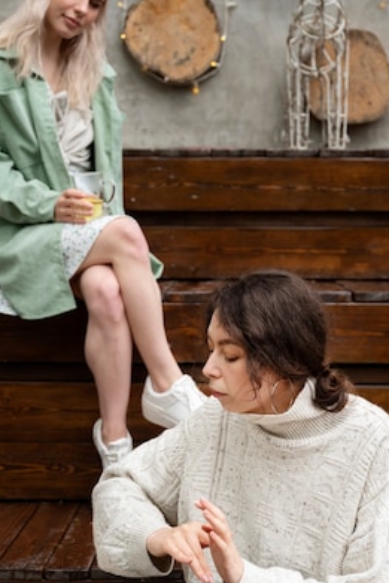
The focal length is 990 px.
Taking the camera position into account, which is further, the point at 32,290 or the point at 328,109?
the point at 328,109

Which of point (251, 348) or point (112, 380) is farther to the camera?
point (112, 380)

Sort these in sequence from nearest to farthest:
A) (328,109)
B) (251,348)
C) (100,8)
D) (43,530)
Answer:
(251,348) → (43,530) → (100,8) → (328,109)

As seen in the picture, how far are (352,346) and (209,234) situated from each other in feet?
2.72

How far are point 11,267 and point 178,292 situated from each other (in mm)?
446

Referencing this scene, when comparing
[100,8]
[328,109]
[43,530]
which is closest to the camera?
[43,530]

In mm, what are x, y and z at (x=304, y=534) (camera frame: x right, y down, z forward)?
(183, 403, 1633)

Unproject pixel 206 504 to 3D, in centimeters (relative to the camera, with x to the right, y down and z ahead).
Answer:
(2, 31, 146)

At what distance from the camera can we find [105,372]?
7.98 feet

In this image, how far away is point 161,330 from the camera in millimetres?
2459

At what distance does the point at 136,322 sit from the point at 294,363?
0.91 meters

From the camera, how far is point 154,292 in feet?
8.04

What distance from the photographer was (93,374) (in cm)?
262

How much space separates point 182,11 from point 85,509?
2.53 meters

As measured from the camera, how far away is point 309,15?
426cm

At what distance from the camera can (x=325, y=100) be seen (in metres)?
4.24

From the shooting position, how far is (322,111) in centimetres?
428

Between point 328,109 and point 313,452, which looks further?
point 328,109

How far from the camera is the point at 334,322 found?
260cm

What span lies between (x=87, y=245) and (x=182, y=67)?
207cm

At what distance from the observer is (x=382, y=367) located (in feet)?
8.63

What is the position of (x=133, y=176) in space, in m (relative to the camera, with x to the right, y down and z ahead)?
(-0.21, -0.39, 3.36)

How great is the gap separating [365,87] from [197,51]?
0.75 meters
